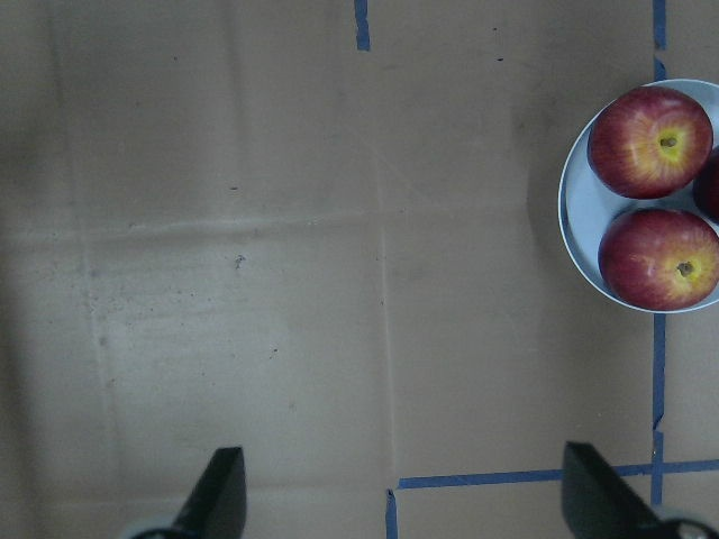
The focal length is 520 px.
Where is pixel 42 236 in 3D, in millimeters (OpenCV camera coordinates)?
(-270, -30, 441)

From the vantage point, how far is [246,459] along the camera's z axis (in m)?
0.47

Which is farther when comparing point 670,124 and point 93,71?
point 93,71

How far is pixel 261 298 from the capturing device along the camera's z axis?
44.8 centimetres

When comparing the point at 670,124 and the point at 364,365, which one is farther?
the point at 364,365

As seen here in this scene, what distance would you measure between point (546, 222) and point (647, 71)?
0.14 metres

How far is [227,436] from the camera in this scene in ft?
1.52

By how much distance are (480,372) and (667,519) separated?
22.3 centimetres

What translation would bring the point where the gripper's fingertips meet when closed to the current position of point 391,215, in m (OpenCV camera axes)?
(0.013, -0.105, 0.277)

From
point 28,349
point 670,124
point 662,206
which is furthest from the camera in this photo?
point 28,349

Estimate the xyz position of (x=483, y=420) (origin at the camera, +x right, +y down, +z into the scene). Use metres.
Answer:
(0.108, 0.132, 0.462)

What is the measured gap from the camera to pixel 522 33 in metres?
0.42

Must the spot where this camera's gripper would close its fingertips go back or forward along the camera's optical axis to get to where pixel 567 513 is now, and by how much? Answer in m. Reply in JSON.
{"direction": "back", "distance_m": 0.018}

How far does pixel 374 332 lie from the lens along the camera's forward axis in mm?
451

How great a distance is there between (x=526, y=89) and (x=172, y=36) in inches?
11.36

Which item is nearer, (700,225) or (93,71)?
(700,225)

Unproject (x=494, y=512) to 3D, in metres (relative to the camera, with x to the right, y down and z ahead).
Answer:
(0.122, 0.220, 0.474)

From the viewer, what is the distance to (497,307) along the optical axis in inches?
17.62

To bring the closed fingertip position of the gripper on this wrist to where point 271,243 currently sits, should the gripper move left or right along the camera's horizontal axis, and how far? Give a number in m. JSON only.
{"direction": "left", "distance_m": 0.088}

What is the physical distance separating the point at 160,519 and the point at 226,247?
258 mm

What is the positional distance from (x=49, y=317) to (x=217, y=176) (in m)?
0.19

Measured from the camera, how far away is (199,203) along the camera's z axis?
1.433 feet

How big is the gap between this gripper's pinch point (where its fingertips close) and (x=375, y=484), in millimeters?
338

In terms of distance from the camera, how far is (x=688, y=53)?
1.371ft

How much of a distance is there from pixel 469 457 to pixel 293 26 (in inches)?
15.59

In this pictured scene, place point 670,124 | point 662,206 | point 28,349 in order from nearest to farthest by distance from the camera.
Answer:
1. point 670,124
2. point 662,206
3. point 28,349

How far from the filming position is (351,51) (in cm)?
41.9
